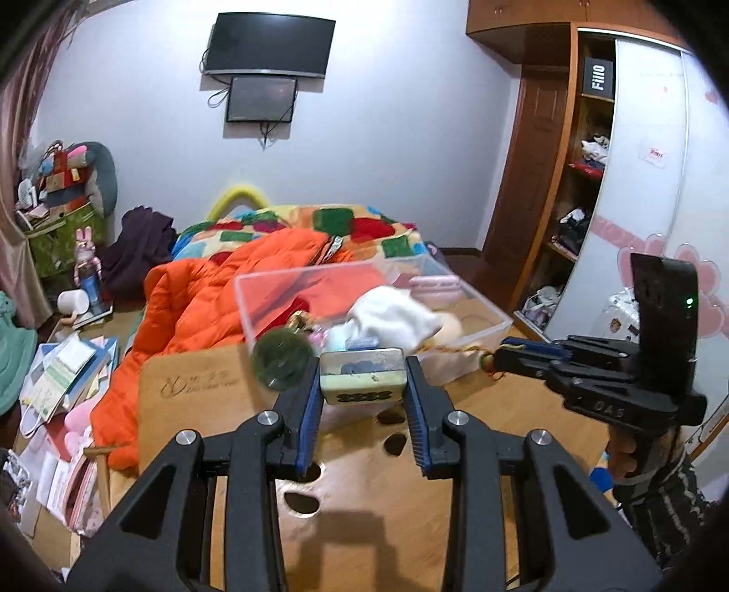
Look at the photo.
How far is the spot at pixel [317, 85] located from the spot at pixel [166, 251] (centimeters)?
roughly 131.8 centimeters

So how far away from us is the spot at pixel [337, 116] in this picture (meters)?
roughly 1.513 meters

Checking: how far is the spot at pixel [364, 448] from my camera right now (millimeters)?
roughly 212 millimeters

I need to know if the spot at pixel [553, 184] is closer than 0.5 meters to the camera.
no

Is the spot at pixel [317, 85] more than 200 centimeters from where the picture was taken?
no

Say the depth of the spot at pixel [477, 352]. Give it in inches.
roughly 10.7 inches

